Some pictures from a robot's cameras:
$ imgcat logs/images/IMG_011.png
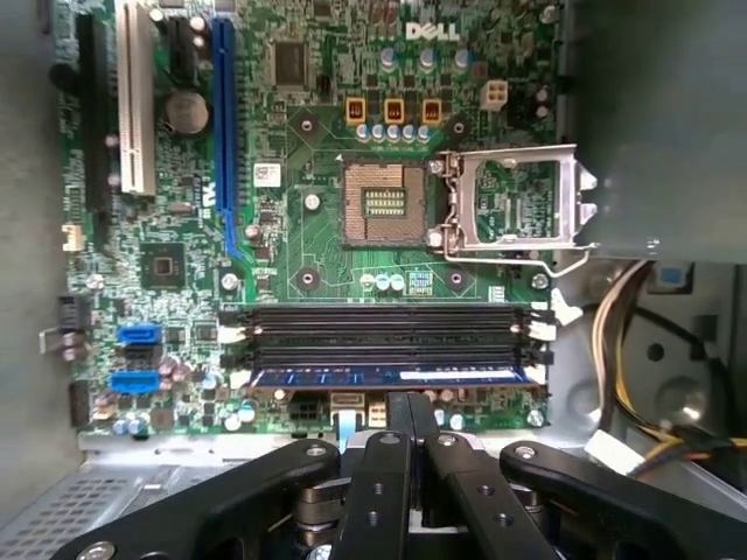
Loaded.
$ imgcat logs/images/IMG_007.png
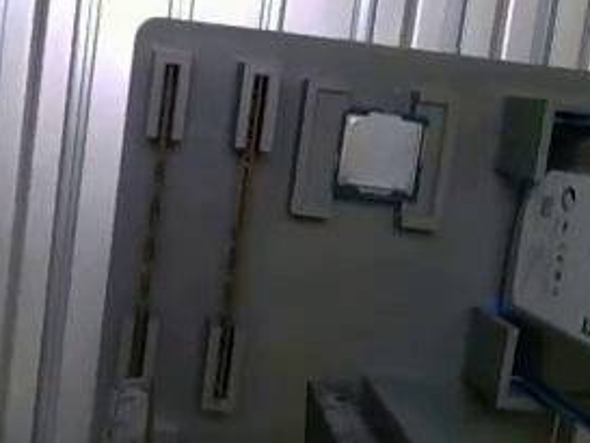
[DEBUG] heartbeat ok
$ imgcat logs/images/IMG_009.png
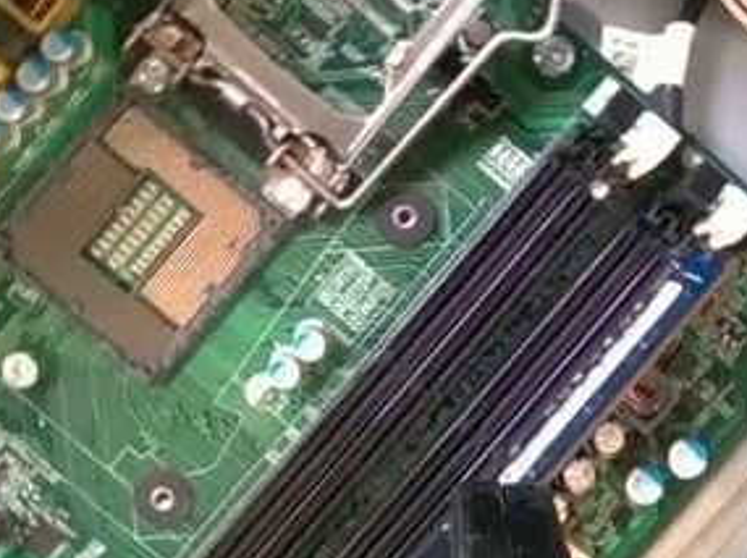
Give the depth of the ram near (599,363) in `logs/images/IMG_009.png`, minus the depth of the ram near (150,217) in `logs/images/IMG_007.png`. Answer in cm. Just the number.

-16.2

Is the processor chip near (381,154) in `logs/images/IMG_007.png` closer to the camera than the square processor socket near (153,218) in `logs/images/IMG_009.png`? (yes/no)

No.

